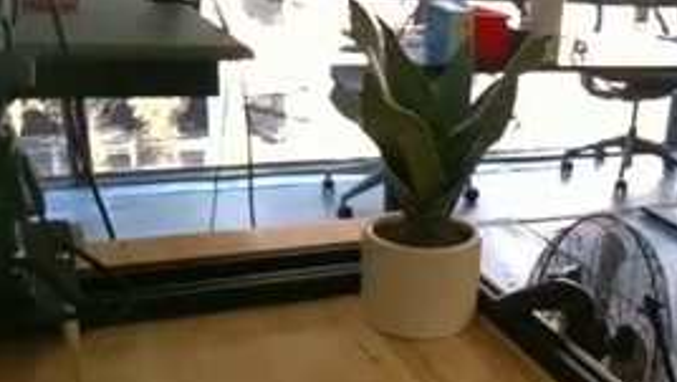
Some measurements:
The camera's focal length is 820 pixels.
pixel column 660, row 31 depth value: 428 centimetres
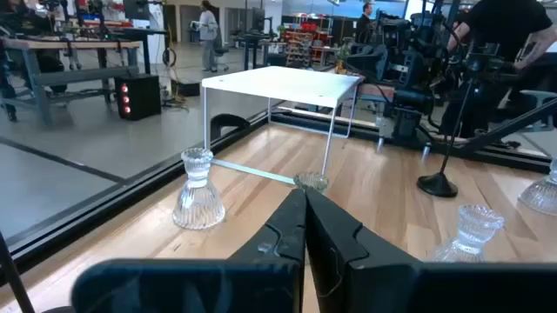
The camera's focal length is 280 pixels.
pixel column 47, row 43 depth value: 271 centimetres
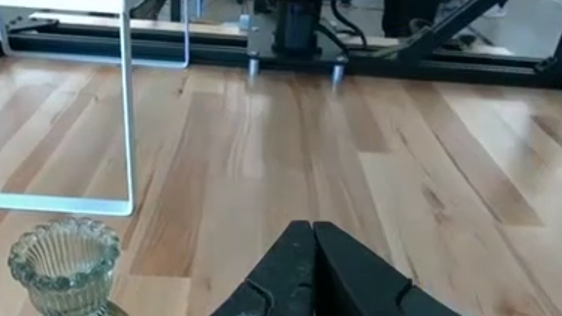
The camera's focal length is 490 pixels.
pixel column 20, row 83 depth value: 53 centimetres
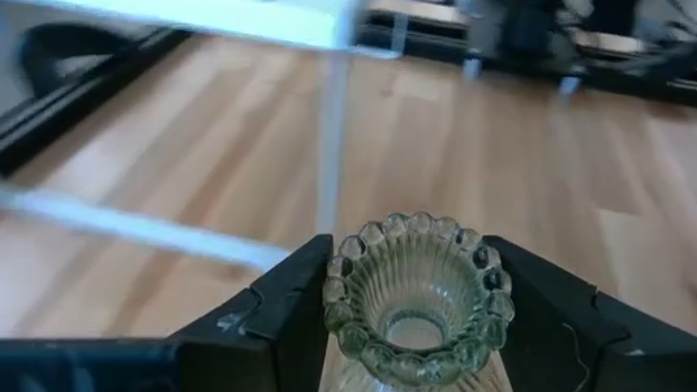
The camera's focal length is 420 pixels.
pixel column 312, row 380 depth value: 8 centimetres
